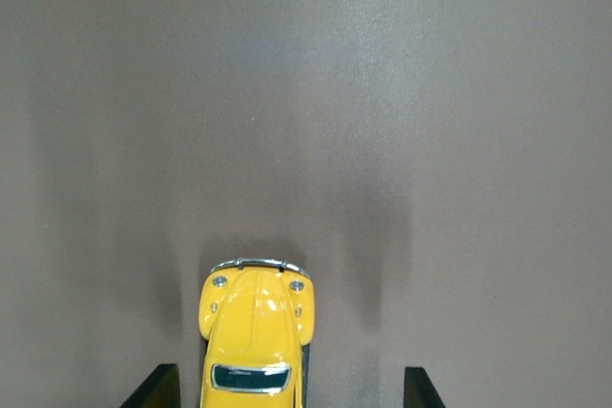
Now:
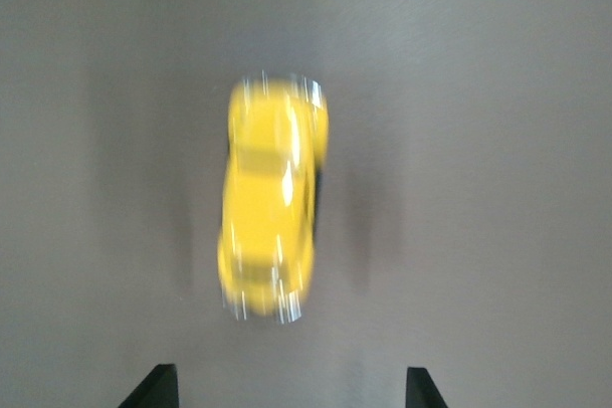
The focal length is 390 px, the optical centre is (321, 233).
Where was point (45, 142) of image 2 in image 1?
out of view
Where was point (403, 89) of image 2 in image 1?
[437, 367]
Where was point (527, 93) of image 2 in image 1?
[564, 360]
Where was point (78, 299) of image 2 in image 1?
out of view
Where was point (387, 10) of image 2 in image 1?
[419, 288]
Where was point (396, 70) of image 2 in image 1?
[430, 348]
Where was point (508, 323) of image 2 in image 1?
out of view
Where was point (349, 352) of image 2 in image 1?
out of view
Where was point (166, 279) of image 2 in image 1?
out of view
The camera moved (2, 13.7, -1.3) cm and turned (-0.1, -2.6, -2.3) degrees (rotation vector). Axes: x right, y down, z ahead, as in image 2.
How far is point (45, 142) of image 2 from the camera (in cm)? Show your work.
Same point in image 1: out of view, so can't triangulate
Depth ≈ 19.4 cm
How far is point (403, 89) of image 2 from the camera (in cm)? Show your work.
Same point in image 1: (437, 367)
Lens distortion: small
With the camera's turn undone = (437, 367) rotated by (0.1, 2.6, 2.3) degrees = (451, 373)
Parallax in y = 373 - 89 = 284 px
Pixels from centre = 373 - 233 = 140 px
Depth = (focal length · move down - pixels from centre · move ahead) / parallax = (390 · 13.7 - 140 · (-1.3)) / 284 = (5343 - (-182)) / 284 = 5525 / 284 = 19.5 cm
